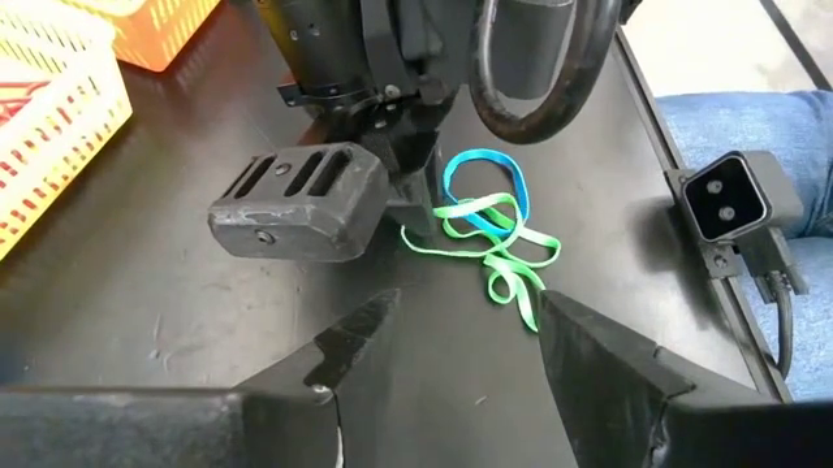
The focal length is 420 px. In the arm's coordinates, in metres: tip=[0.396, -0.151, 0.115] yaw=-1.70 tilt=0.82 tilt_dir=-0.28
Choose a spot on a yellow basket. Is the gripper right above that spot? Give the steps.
Yellow basket: at (56, 39)
Spot straight below the gripper: (405, 376)
Error right in the image ≈ -0.196 m
Error up in the image ≈ 0.162 m
Image right, in the arm's axes = (cos(yaw), sin(yaw)) = (cos(-1.70), sin(-1.70)) = (-0.129, -0.992)
Image up, in the arm's axes = (-sin(yaw), cos(yaw)) = (0.992, -0.129)
Move = error right · image right + error up · image up = -0.196 · (-0.129, -0.992) + 0.162 · (0.992, -0.129) = (0.186, 0.174) m
Target = tip + move = (0.396, -0.151) + (0.186, 0.174) = (0.582, 0.023) m
Length of the move = √(0.186² + 0.174²) = 0.255 m
Lined up (within 0.02 m)? 0.255 ≥ 0.02, so no
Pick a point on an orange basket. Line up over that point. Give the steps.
Orange basket: at (154, 24)
Spot straight below the gripper: (405, 376)
Error right in the image ≈ -0.152 m
Error up in the image ≈ 0.182 m
Image right, in the arm's axes = (cos(yaw), sin(yaw)) = (cos(-1.70), sin(-1.70)) = (-0.129, -0.992)
Image up, in the arm's axes = (-sin(yaw), cos(yaw)) = (0.992, -0.129)
Move = error right · image right + error up · image up = -0.152 · (-0.129, -0.992) + 0.182 · (0.992, -0.129) = (0.200, 0.127) m
Target = tip + move = (0.396, -0.151) + (0.200, 0.127) = (0.596, -0.024) m
Length of the move = √(0.200² + 0.127²) = 0.237 m
Lined up before the move (within 0.02 m)? 0.237 ≥ 0.02, so no
